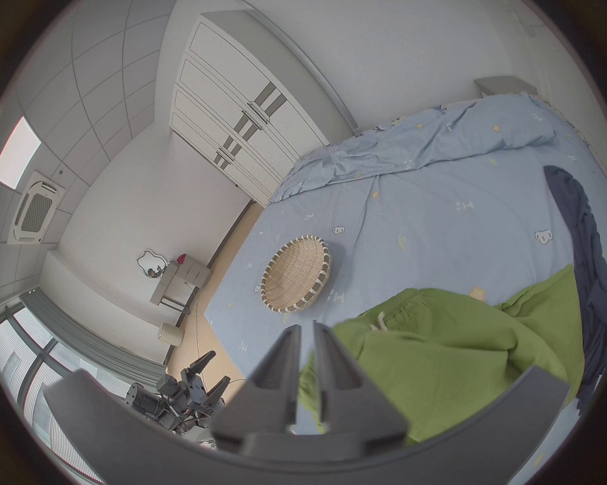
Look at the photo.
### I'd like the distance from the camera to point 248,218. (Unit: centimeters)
342.7 centimeters.

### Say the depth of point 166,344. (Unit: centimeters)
220.5 centimeters.

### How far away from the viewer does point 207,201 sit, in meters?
3.034 meters.

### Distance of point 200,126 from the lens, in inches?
55.5 inches.

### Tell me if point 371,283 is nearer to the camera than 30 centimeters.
No.

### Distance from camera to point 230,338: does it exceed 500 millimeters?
Yes.

